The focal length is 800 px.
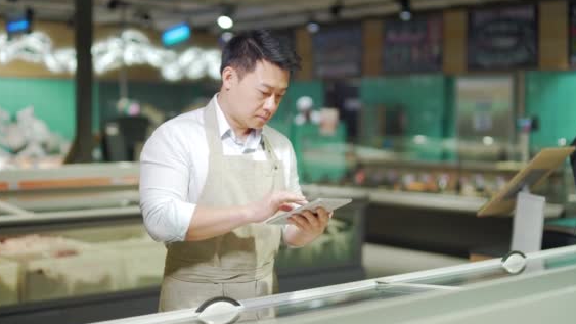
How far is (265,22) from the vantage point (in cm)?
1377

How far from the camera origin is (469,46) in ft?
34.6

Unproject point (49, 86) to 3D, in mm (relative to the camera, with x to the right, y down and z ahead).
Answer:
(-4013, -1275, 13405)

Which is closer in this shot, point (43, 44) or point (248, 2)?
point (43, 44)

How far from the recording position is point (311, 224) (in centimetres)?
227

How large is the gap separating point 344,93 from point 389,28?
5.30ft

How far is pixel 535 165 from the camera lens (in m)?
3.52

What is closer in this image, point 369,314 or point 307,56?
point 369,314

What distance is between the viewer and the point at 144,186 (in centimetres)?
229

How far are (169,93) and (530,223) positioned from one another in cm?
1197

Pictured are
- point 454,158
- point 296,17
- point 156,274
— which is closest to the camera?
point 156,274

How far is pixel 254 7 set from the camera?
12.2 m

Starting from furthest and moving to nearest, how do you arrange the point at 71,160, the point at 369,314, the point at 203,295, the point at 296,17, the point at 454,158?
1. the point at 296,17
2. the point at 454,158
3. the point at 71,160
4. the point at 203,295
5. the point at 369,314

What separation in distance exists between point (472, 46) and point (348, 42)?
2.38 metres

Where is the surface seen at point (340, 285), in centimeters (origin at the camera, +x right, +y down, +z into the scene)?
(15, 37, 236)

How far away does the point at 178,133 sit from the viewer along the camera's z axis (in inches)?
92.7

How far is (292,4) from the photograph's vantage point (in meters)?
11.7

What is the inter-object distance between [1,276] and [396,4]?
7.94 m

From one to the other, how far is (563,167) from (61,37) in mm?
9185

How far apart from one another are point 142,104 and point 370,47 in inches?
184

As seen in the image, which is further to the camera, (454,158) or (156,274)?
(454,158)

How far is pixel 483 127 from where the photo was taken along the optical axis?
33.9ft

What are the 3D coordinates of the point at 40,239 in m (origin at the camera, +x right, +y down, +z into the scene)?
(-1.46, 0.46, 4.71)
